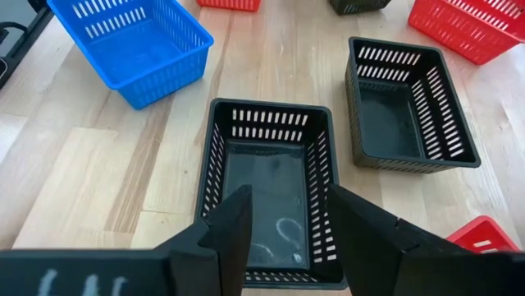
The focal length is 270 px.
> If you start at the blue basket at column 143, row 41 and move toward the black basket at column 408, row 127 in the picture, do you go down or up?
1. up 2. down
2
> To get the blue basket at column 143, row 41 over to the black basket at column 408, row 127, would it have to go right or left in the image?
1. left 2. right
2
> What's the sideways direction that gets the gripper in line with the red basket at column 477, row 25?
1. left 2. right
2
